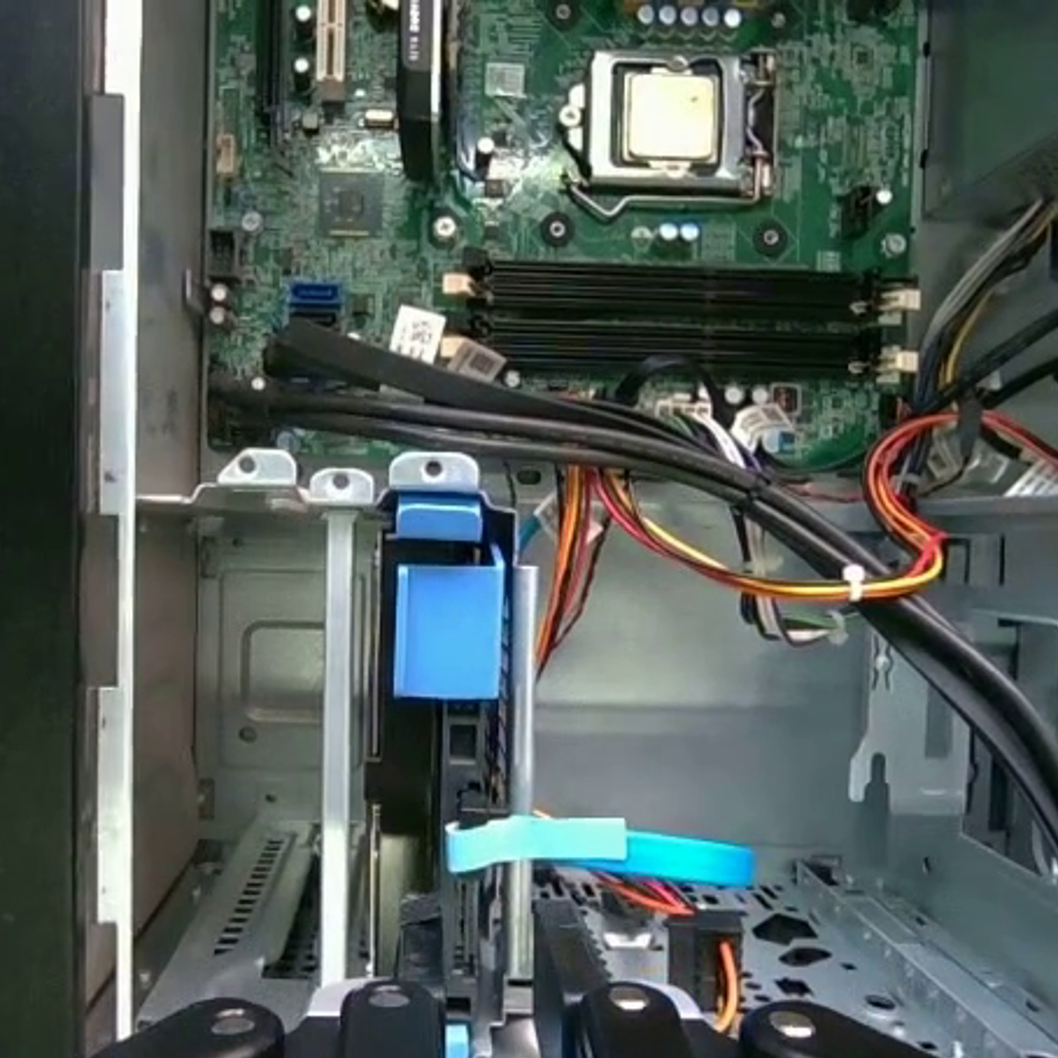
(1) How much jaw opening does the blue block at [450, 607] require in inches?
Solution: 0.8 inches
